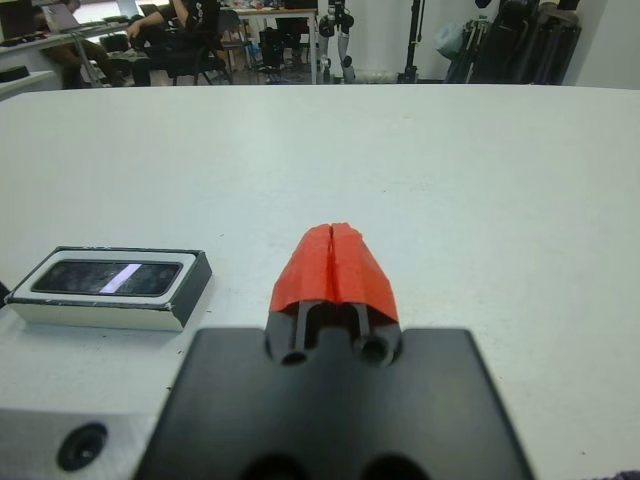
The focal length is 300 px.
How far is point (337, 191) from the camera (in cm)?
28.1
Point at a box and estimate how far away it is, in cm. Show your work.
Location: (105, 289)
Opposite edges: (20, 282), (201, 291)
Apparent span = √((201 - 20)² + (291 - 282)²) = 181 px
Real span ≈ 10.6 cm
Depth = focal length × real span / apparent span = 300 × 10.6 / 181 = 17.6 cm
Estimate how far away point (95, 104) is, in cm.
56.3
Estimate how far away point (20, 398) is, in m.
0.14
